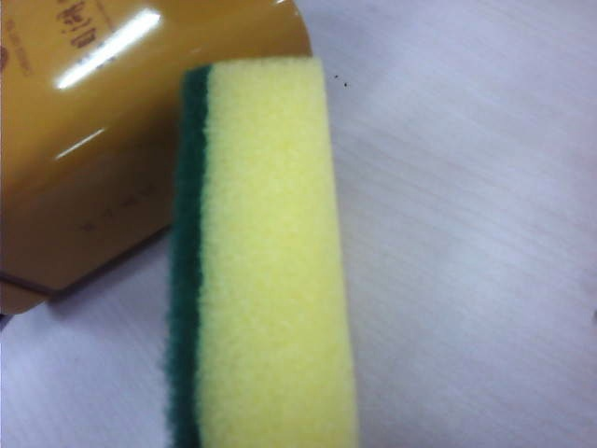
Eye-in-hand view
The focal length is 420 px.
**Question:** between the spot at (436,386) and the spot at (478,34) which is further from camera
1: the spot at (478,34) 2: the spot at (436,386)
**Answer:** 1

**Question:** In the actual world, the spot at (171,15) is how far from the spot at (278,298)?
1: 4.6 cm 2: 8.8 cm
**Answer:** 2

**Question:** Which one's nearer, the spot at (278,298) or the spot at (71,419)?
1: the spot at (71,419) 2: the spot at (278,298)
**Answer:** 2

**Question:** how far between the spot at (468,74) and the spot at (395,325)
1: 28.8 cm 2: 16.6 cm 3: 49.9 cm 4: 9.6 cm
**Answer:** 4

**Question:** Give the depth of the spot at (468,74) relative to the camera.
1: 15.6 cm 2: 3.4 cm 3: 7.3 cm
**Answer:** 1

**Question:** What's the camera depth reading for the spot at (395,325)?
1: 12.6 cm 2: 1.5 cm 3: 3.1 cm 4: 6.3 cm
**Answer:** 1

